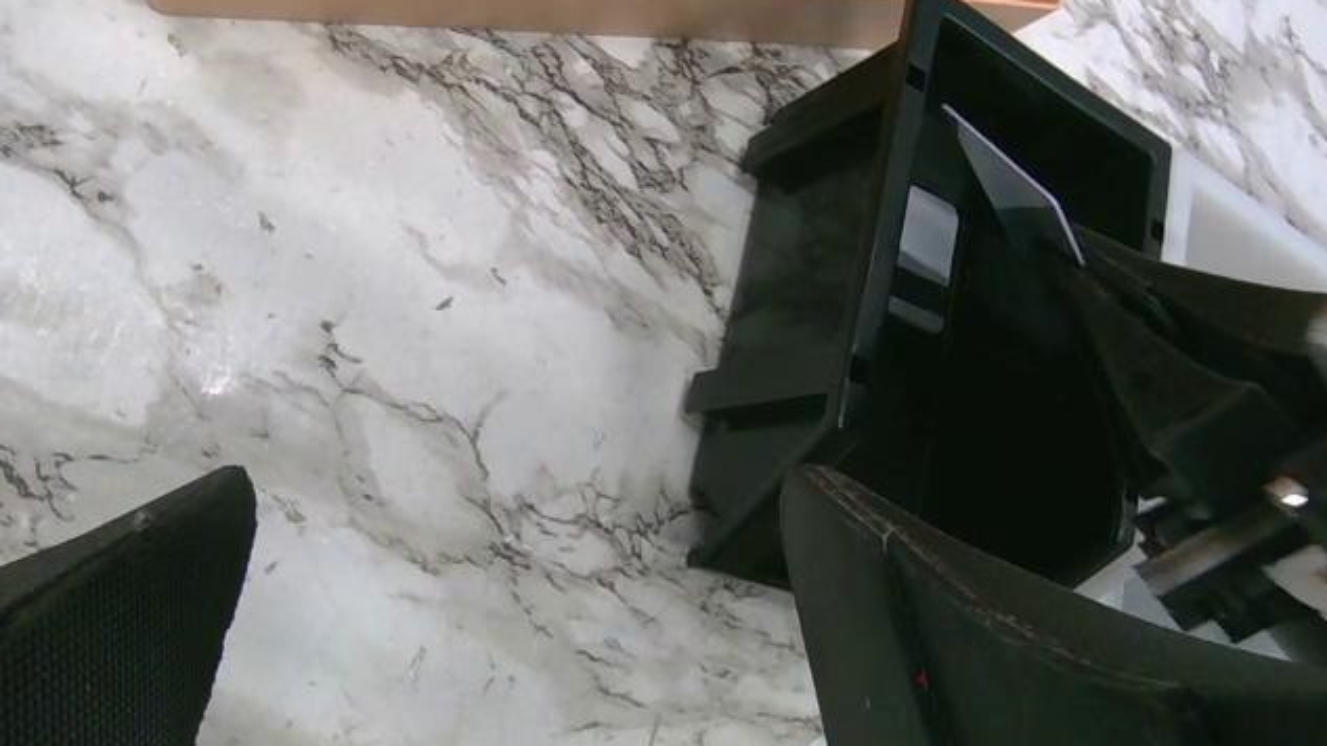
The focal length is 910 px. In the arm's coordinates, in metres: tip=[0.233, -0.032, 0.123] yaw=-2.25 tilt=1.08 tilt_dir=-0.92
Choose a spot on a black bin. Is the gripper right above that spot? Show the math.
Black bin: at (902, 376)
Where the gripper would land: (358, 494)
Error right in the image ~ 0.204 m
Error up in the image ~ 0.045 m
Image right, in the arm's axes = (cos(yaw), sin(yaw)) = (cos(-2.25), sin(-2.25)) = (-0.628, -0.778)
Image up, in the arm's axes = (-sin(yaw), cos(yaw)) = (0.778, -0.628)
Move = error right * image right + error up * image up = 0.204 * (-0.628, -0.778) + 0.045 * (0.778, -0.628) = (-0.093, -0.187) m
New position = tip + move = (0.233, -0.032) + (-0.093, -0.187) = (0.140, -0.219) m
Length of the move = sqrt((-0.093)**2 + (-0.187)**2) = 0.209 m
Lined up (within 0.02 m)? 0.209 >= 0.02, so no
